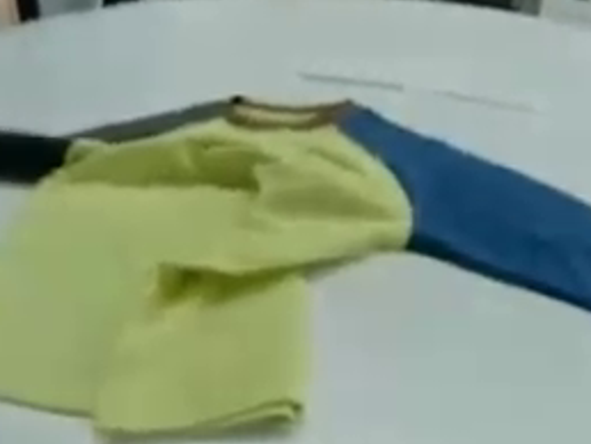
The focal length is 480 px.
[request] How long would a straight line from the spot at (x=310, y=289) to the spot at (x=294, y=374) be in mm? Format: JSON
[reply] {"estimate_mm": 65}
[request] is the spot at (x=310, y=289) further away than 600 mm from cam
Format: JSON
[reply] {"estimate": false}
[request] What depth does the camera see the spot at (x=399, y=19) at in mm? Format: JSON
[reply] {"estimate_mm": 841}
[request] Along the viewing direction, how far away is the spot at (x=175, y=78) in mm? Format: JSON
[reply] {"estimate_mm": 626}
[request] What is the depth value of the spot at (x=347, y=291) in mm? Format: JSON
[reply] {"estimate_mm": 279}
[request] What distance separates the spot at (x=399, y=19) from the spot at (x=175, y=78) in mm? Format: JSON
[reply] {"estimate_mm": 449}
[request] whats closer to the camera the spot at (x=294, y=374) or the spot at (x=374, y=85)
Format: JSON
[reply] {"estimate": "spot at (x=294, y=374)"}
